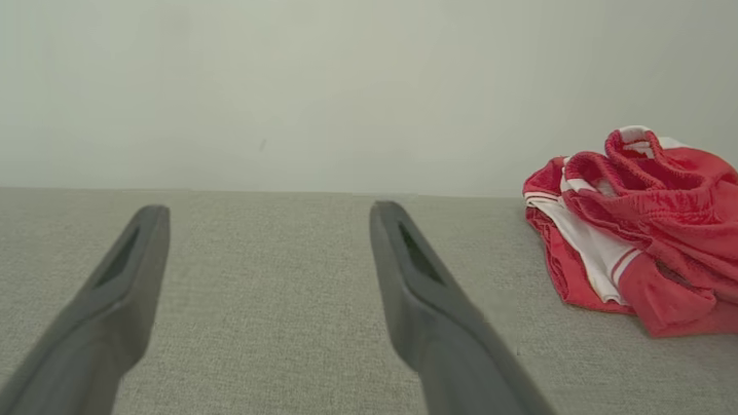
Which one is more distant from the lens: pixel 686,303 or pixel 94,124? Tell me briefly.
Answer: Comparing pixel 686,303 with pixel 94,124, the object at greater depth is pixel 94,124.
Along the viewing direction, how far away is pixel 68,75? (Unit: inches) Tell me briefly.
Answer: In camera coordinates, pixel 68,75 has a depth of 24.2 in.
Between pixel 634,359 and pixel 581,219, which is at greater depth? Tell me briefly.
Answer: Checking pixel 634,359 against pixel 581,219, the farther from the camera turns out to be pixel 581,219.
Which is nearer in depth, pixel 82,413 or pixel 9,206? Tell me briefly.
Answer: Between pixel 82,413 and pixel 9,206, the one that comes first in depth is pixel 82,413.
